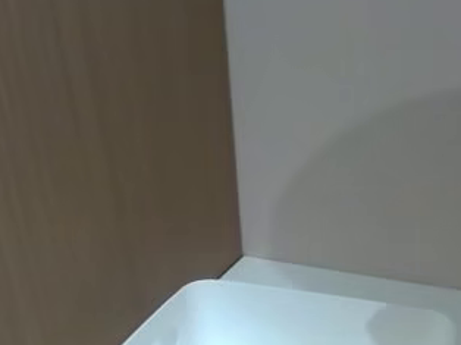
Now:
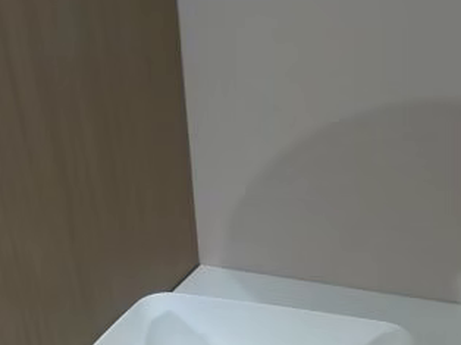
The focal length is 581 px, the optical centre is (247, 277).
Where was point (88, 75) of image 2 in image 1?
[137, 66]
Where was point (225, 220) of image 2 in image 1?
[269, 211]
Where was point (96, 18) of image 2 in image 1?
[145, 10]
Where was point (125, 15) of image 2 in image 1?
[173, 7]
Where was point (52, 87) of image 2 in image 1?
[102, 78]
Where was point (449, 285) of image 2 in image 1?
out of view
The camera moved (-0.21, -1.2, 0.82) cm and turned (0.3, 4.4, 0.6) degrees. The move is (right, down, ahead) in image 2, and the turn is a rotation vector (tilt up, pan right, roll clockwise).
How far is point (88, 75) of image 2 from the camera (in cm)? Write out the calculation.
Match in image 1: (137, 66)
Lens distortion: small
Without the rotation = (137, 66) rotated by (-0.3, -4.4, -0.6) degrees = (88, 67)
Shift in y = 67 - 75 = -8 px, too small to triangulate
Depth ~ 64.9 cm
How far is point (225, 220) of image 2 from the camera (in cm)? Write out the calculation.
Match in image 1: (269, 211)
Lens distortion: small
Without the rotation = (269, 211) rotated by (-0.3, -4.4, -0.6) degrees = (224, 214)
Shift in y = 214 - 220 = -6 px, too small to triangulate
Depth ~ 92.2 cm
